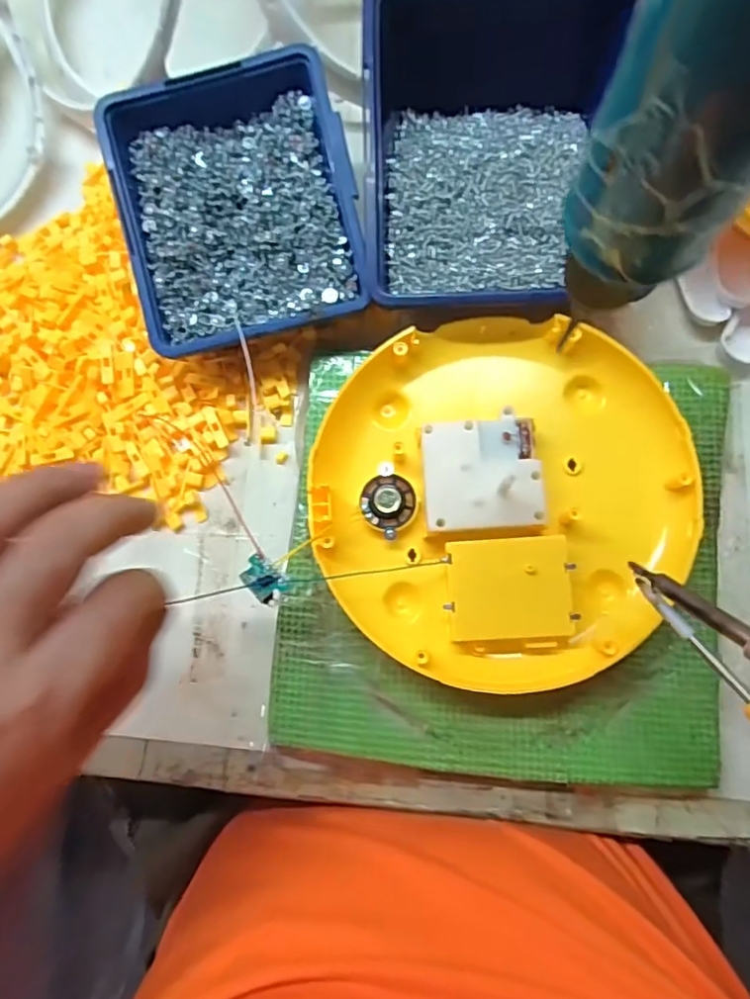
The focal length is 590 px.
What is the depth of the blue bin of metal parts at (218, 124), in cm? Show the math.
Edges: (204, 70), (271, 333)
Real size ≈ 14.9 cm
Size in the image = √((271 − 204)² + (333 − 70)²) = 271 px
Distance from the camera = focal length × real size / size in the image = 590 × 14.9 / 271 = 32.4 cm
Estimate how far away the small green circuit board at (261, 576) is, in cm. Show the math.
Edges: (248, 559), (283, 593)
Real size ≈ 2.3 cm
Size in the image = √((283 − 248)² + (593 − 559)²) = 49 px
Distance from the camera = focal length × real size / size in the image = 590 × 2.3 / 49 = 27.7 cm
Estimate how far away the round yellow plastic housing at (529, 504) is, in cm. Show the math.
Edges: (307, 504), (704, 504)
Real size ≈ 19.9 cm
Size in the image = 704 − 307 = 397 px
Distance from the camera = focal length × real size / size in the image = 590 × 19.9 / 397 = 29.6 cm
